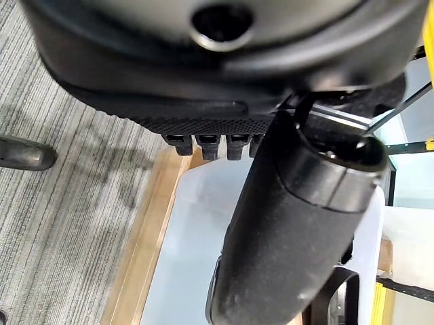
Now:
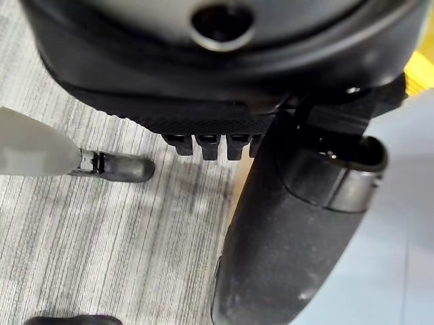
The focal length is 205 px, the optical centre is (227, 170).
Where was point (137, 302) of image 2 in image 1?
[25, 295]
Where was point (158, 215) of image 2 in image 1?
[56, 207]
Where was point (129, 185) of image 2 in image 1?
[23, 172]
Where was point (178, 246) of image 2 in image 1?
[78, 240]
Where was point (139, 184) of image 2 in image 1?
[35, 173]
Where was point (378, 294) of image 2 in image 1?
hidden
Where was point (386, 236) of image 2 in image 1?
hidden
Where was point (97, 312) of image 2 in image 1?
out of view
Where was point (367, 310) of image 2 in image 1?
hidden
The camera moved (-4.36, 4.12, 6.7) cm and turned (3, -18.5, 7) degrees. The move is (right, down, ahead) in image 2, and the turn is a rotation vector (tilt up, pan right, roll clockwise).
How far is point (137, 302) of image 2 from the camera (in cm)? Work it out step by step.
Match in image 1: (25, 295)
Lens distortion: too large to triangulate
Estimated depth ≈ 48.1 cm
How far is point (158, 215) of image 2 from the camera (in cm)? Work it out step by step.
Match in image 1: (56, 207)
Lens distortion: small
With the camera's turn undone = (56, 207) rotated by (-3, 18.5, -7) degrees = (151, 224)
Parallax in y = 224 - 215 = 9 px, too small to triangulate
Estimated depth ≈ 50.7 cm
